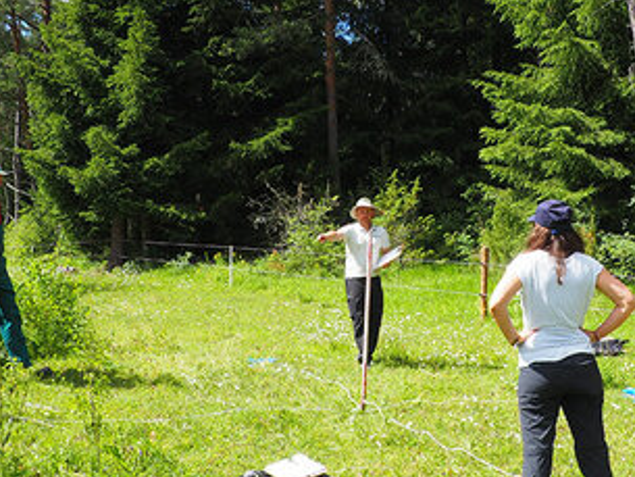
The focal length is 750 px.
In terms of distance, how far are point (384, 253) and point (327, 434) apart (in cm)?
271

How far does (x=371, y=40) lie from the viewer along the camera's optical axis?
25401mm

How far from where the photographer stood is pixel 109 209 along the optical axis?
20566 mm

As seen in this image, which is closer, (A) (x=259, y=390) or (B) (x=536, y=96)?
(A) (x=259, y=390)

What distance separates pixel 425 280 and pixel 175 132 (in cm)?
910

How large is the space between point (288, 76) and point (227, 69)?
1921mm

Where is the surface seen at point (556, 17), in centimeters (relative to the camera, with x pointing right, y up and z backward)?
(617, 569, -1884)

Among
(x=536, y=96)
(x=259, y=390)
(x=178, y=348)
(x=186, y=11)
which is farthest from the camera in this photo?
(x=186, y=11)

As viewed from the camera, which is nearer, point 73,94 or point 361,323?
point 361,323

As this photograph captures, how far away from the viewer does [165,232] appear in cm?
2236

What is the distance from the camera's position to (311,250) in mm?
18651

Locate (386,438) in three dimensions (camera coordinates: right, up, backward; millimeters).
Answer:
(540, -1557, -5826)

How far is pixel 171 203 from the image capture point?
70.4 feet

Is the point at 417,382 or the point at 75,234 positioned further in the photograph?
the point at 75,234

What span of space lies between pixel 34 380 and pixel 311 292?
7990 mm

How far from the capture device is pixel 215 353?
30.6 ft

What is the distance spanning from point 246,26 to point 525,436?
2049 cm

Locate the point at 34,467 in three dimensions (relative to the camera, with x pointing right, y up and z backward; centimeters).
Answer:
(-171, -139, -470)

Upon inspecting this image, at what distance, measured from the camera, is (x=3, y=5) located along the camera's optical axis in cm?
2769

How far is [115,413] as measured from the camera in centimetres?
641

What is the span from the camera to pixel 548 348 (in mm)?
3723

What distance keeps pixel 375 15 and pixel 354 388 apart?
19.7m

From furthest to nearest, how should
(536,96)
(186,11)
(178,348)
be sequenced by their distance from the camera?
(186,11) > (536,96) > (178,348)
